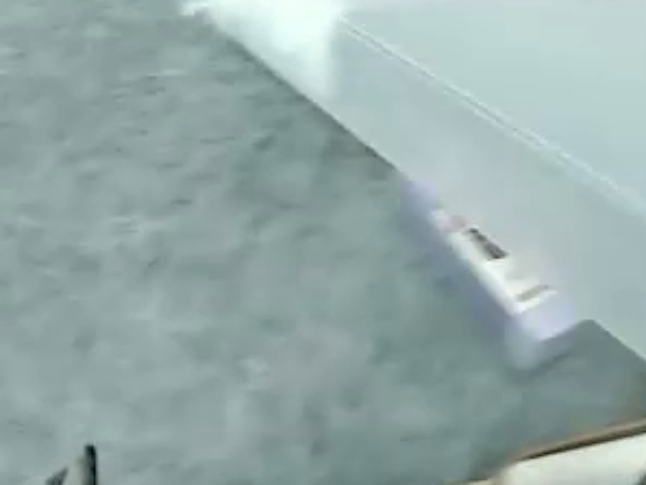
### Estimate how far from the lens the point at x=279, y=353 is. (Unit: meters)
In camera coordinates, the point at x=279, y=353 has a depth of 0.246 m.

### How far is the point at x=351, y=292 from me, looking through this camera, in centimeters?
The range from the camera to the point at x=351, y=292 is 25.7 cm.

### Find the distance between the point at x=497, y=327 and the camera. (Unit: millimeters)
The z-distance from the camera to the point at x=497, y=327 is 240 mm.

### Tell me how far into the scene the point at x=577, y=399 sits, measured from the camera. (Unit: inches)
The z-distance from the camera to the point at x=577, y=399 is 9.2 in.

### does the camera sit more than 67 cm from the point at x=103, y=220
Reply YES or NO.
NO

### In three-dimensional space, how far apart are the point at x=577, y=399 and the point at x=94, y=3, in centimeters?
Measured in 3D, the distance from the point at x=577, y=399 to the point at x=94, y=3 is 21.0 cm.

